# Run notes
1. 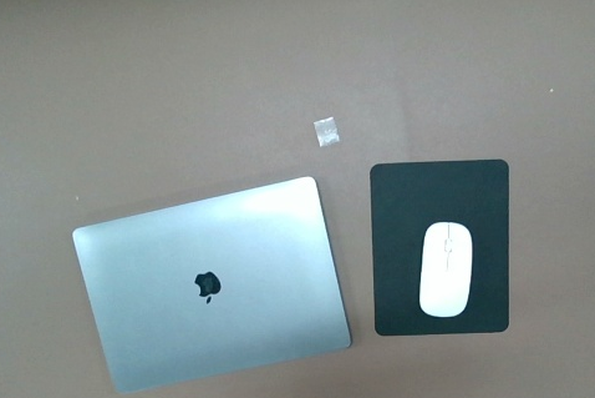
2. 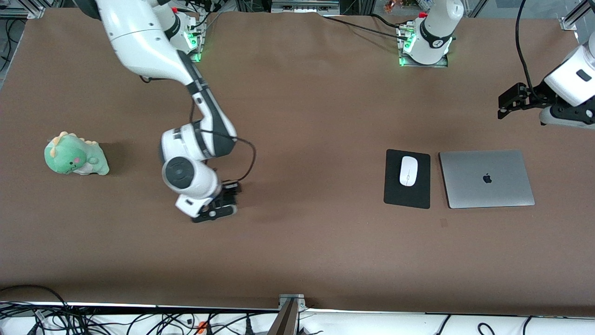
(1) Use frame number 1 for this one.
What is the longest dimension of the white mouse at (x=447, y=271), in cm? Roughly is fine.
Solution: 11 centimetres or so.
